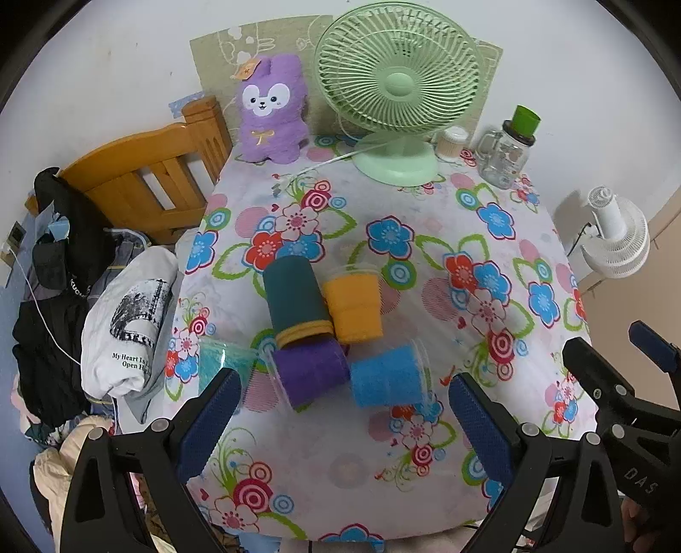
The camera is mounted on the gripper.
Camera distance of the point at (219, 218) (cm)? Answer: 40.8 cm
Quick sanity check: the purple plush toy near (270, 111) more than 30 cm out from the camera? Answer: yes
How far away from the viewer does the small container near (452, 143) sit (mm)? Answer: 439 mm
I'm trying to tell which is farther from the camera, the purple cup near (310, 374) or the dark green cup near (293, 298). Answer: the dark green cup
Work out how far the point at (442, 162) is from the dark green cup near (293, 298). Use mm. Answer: 438 mm
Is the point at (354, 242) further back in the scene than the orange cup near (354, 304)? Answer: yes
